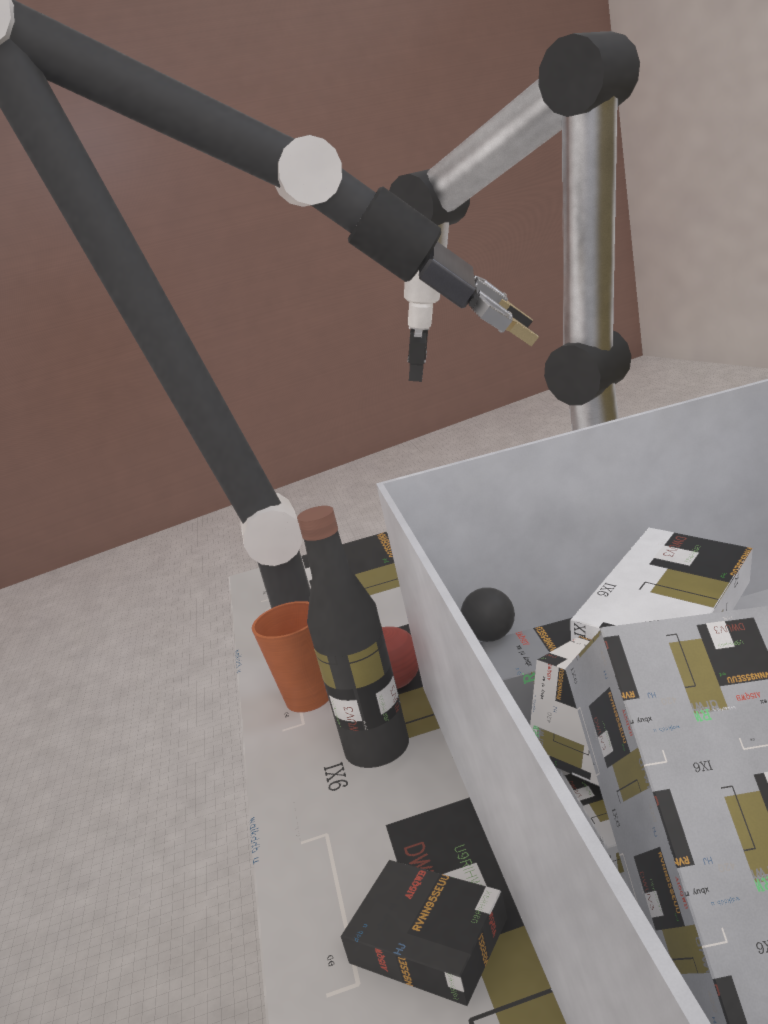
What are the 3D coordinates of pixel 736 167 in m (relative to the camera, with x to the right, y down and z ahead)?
(1.671, -1.633, 3.871)

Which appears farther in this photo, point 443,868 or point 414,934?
point 443,868

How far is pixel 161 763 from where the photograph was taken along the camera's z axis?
2121 mm

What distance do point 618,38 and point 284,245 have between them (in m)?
3.014

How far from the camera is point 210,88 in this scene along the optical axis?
343.9 centimetres

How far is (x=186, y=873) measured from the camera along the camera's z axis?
5.703 feet

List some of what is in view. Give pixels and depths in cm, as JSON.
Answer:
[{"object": "box", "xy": [426, 930], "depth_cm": 51.4}, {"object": "bottle", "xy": [351, 649], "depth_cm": 66.7}]

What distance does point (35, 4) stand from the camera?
3093mm

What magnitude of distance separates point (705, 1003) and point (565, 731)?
25.9 cm

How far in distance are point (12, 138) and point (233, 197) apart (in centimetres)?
88.8

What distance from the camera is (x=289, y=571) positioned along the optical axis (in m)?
0.902

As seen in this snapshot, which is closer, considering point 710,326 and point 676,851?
point 676,851

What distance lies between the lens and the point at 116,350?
3.522 m

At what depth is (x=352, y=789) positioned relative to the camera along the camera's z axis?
69.0 centimetres

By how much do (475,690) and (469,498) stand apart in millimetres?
292

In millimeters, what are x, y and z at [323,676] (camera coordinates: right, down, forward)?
(-51, 140, 695)

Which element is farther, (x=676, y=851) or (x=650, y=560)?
(x=650, y=560)

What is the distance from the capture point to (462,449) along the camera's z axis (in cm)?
395.9
